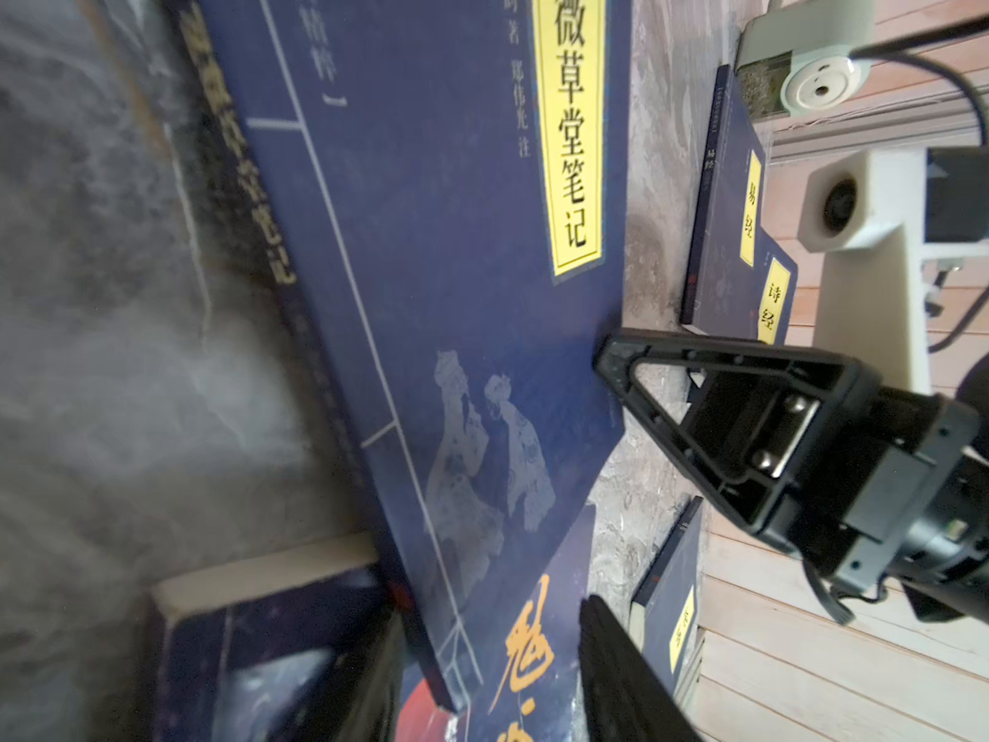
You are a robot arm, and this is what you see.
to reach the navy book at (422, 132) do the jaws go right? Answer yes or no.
no
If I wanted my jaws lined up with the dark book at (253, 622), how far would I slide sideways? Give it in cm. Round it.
4 centimeters to the left
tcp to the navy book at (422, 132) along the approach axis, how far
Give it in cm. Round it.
3 centimeters
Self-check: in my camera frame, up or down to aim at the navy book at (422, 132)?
up
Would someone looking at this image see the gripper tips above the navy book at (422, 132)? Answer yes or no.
no
